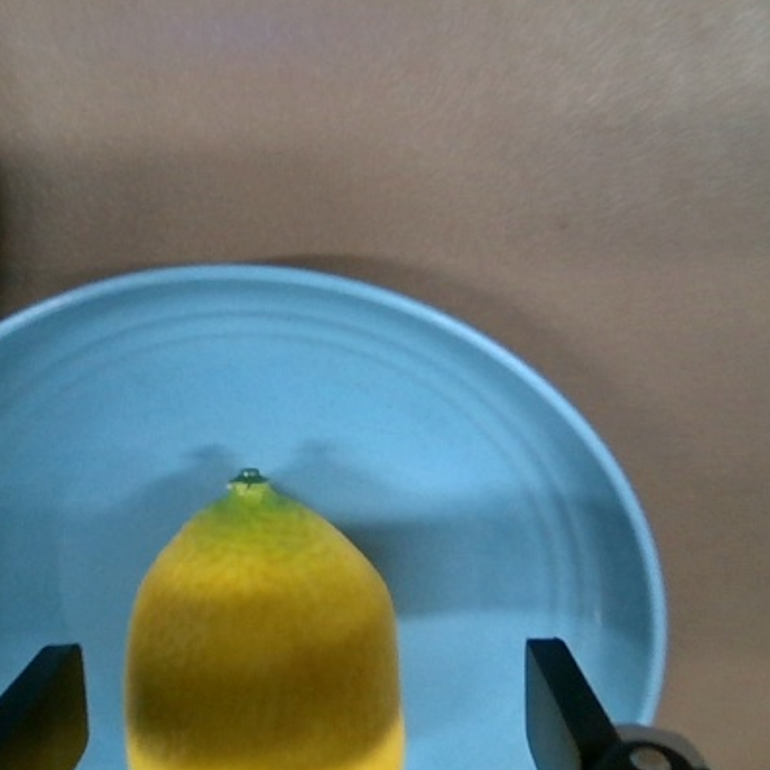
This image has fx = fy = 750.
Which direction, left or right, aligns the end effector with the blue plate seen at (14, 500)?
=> left
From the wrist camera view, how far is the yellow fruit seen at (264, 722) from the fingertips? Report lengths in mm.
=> 27 mm
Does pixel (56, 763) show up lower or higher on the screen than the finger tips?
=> lower
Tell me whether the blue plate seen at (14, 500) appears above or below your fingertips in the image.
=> above
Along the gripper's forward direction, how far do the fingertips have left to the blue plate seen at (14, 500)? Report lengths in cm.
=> 2.2 cm
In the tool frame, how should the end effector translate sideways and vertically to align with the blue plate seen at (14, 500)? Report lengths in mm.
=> 72 mm to the left; 28 mm up
